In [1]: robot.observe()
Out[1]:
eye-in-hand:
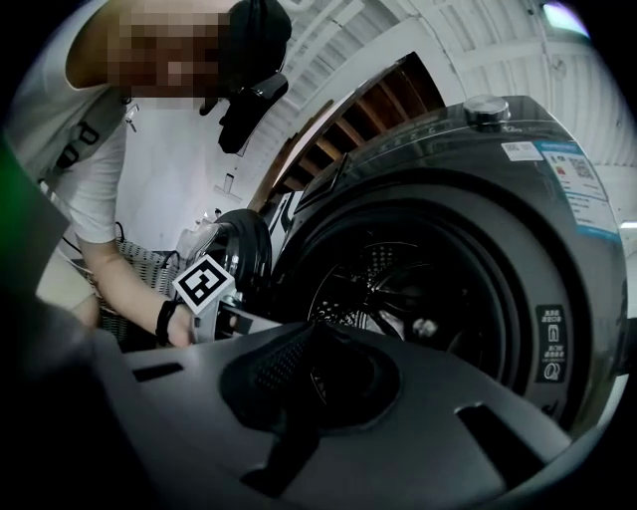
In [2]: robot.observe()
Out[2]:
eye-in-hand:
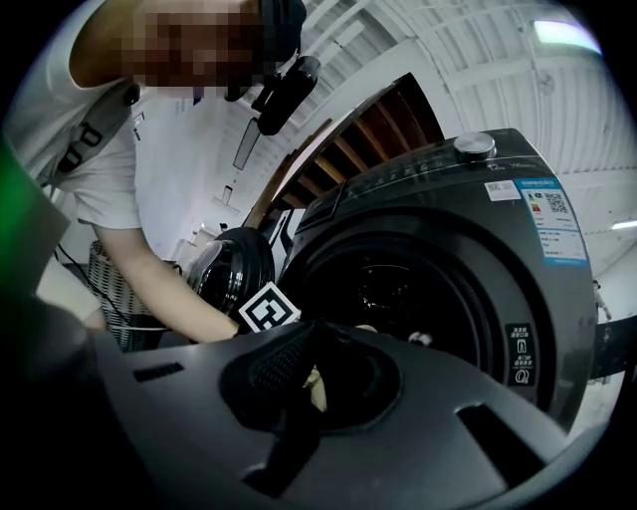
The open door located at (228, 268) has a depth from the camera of 42 centimeters.
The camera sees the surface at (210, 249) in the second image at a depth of 46 centimeters.
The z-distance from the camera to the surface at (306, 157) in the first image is 145 centimeters.
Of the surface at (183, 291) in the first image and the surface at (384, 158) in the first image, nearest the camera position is the surface at (183, 291) in the first image.
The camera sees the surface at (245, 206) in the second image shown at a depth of 346 centimeters.
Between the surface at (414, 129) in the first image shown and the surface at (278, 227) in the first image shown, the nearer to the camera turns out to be the surface at (414, 129) in the first image shown.
